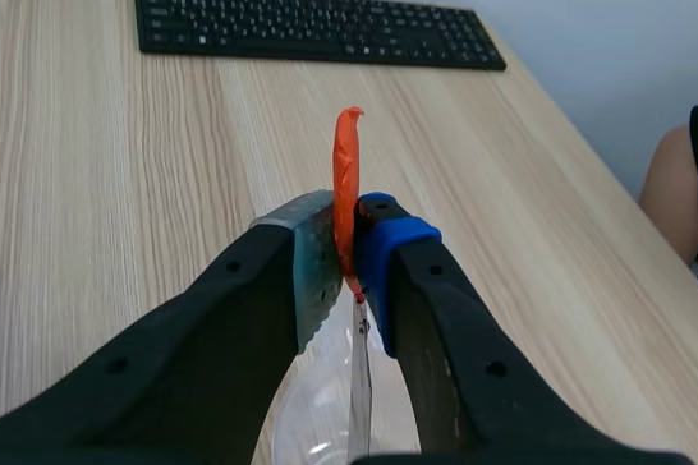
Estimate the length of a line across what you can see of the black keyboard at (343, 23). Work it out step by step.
True span: about 40.5 cm
Edges: (136, 13), (485, 30)
Span in the image = sqrt((485 - 136)^2 + (30 - 13)^2) = 349 px
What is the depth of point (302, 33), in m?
0.525
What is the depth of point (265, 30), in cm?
51.0
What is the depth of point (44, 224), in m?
0.319
